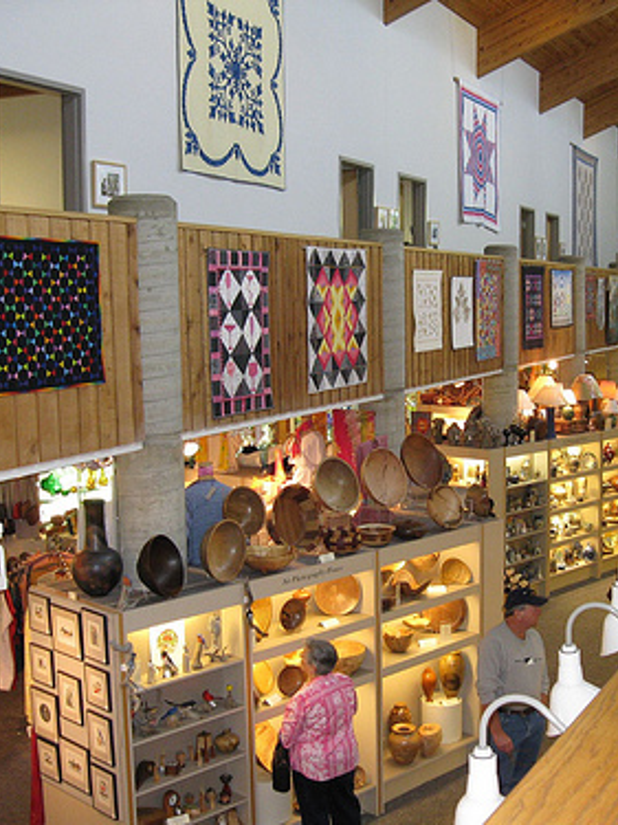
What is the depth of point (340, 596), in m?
7.117
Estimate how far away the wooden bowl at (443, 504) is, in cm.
780.5
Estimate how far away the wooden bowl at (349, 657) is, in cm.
701.8
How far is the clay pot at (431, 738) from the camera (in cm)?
740.2
